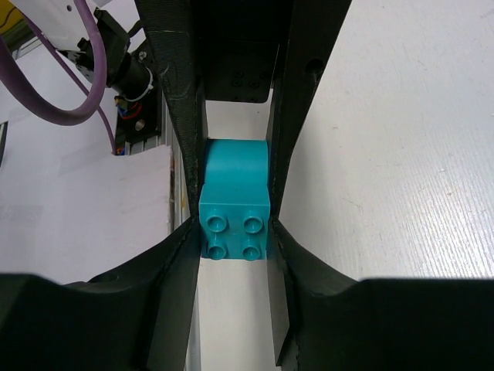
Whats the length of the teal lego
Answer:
6.0cm.
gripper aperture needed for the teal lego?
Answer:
3.1cm.
